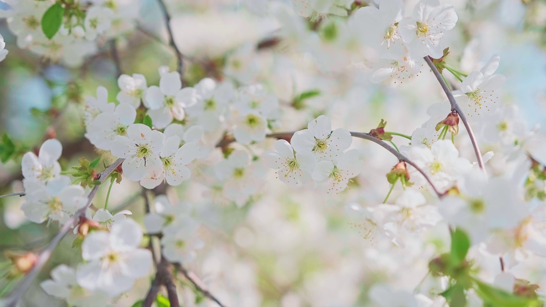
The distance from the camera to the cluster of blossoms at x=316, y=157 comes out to 22.2 cm.
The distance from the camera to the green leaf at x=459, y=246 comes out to 16.3 cm.
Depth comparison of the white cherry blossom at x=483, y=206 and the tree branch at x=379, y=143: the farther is the tree branch.
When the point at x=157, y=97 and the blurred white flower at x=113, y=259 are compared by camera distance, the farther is the point at x=157, y=97.
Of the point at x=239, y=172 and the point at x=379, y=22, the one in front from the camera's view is the point at x=379, y=22.
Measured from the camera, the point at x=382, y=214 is 19.9 cm away.
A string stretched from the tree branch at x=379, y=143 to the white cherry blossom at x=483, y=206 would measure 5.2 cm.
